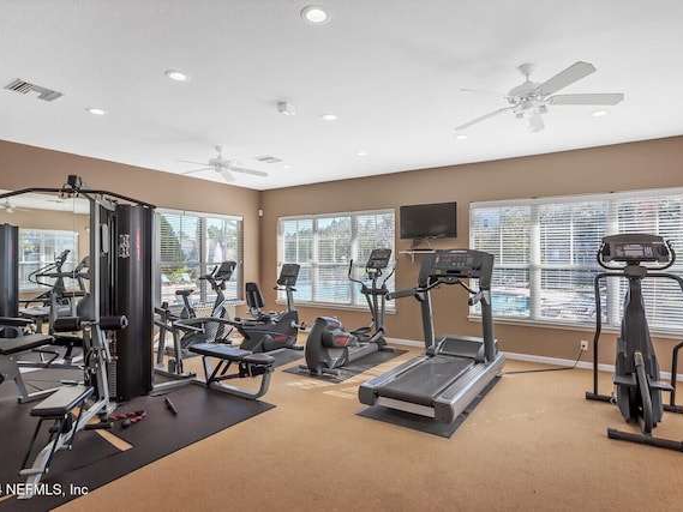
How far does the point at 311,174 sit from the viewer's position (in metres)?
6.58

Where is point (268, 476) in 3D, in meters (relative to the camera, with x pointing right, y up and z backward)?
(-0.46, -1.38, -2.50)

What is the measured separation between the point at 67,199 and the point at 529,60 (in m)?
5.60

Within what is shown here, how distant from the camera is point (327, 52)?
2.66 metres

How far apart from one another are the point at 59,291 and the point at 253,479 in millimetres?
4315

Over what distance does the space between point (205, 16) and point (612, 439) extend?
3977 mm

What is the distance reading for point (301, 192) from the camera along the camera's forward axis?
754cm

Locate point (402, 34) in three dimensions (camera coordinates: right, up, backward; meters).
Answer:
(0.37, 1.36, -2.46)

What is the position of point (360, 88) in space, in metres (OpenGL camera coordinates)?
(0.15, 1.36, -3.24)

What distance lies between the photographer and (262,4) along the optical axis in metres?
2.14

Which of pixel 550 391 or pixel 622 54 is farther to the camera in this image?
pixel 550 391

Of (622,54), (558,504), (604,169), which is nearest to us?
(558,504)

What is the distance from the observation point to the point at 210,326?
19.0 ft

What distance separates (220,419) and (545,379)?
11.5 ft

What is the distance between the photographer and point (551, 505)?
2224 millimetres

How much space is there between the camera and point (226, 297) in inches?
291

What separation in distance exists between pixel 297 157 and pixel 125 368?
3.27m

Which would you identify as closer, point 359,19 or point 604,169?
point 359,19

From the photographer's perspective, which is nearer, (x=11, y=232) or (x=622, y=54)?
(x=622, y=54)

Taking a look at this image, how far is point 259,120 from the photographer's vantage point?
401 centimetres

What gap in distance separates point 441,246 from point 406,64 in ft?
11.7

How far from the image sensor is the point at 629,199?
4.72 meters

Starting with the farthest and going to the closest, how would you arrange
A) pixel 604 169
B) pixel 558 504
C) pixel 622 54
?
pixel 604 169 → pixel 622 54 → pixel 558 504
